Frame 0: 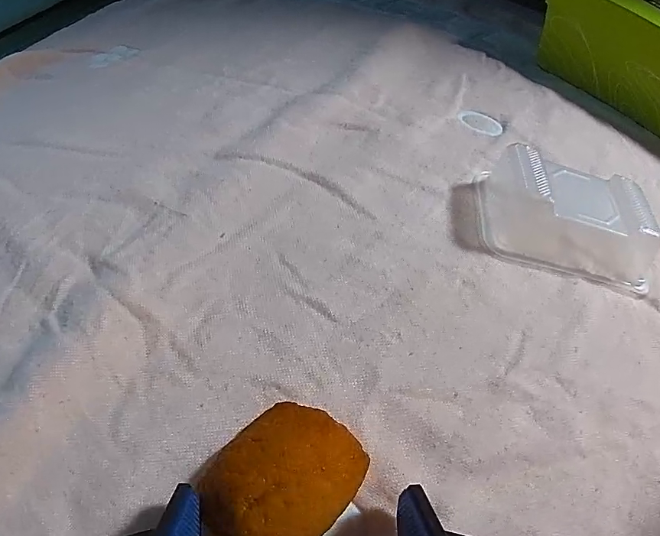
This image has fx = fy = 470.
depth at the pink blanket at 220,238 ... 18.1 centimeters
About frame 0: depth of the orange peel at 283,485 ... 10.4 centimeters
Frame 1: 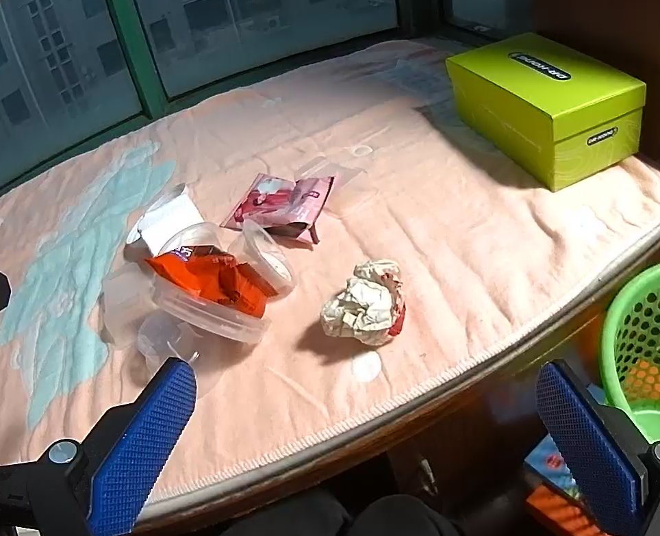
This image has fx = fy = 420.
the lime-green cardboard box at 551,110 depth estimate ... 31.7 centimeters
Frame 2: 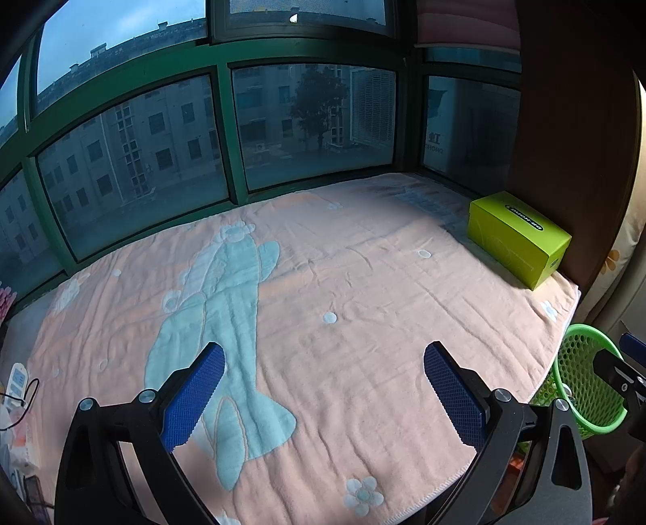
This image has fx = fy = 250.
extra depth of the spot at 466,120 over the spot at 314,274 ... 33.3 centimeters
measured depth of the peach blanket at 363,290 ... 37.9 centimeters
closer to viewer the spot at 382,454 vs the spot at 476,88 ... The spot at 382,454
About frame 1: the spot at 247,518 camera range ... 32.3 centimeters
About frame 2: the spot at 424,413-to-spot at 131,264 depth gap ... 24.5 centimeters
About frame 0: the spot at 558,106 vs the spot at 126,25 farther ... The spot at 126,25
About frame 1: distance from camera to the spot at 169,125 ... 71.5 centimeters
